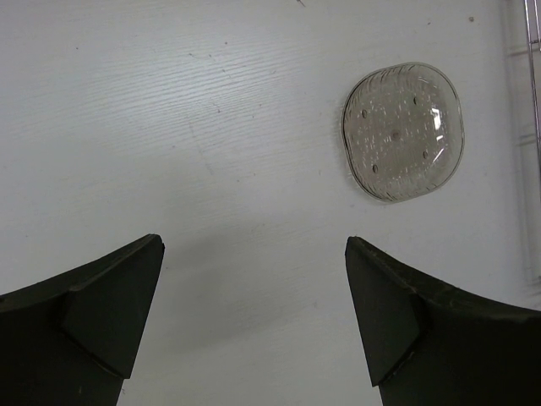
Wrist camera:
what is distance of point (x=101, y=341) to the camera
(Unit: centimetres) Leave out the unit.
9.7
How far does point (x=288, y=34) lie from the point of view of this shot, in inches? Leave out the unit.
13.4
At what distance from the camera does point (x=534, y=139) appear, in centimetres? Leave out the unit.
41.5
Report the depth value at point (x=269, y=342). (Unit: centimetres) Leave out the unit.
37.9
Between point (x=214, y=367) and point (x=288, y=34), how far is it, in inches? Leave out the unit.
14.5
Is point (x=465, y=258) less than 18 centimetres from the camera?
no
